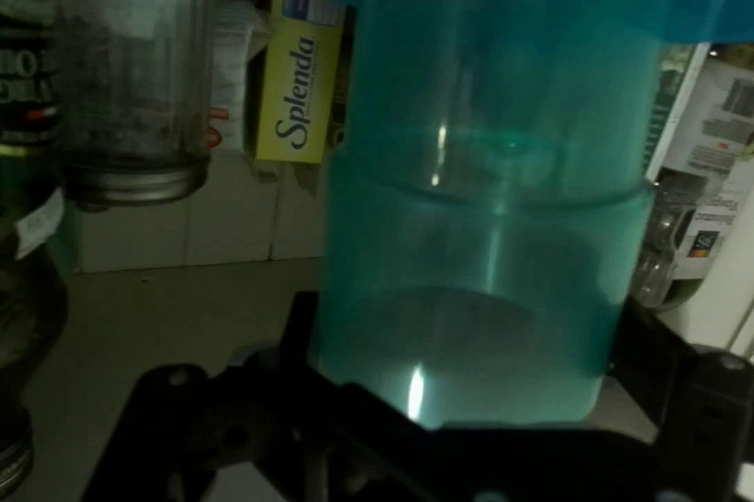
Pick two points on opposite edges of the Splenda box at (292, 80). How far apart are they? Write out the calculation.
True size ≈ 4.8 cm
Opposite edges: (263, 77), (334, 85)
Size in the image = sqrt((334 - 263)^2 + (85 - 77)^2) = 71 px
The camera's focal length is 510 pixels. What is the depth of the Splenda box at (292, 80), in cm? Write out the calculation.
Distance from the camera = focal length * true size / size in the image = 510 * 4.8 / 71 = 34.5 cm
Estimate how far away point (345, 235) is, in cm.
13.6
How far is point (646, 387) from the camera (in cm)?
13.3
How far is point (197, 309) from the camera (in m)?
0.404
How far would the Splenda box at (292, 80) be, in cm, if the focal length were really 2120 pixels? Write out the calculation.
Distance from the camera = focal length * true size / size in the image = 2120 * 4.8 / 71 = 143.3 cm
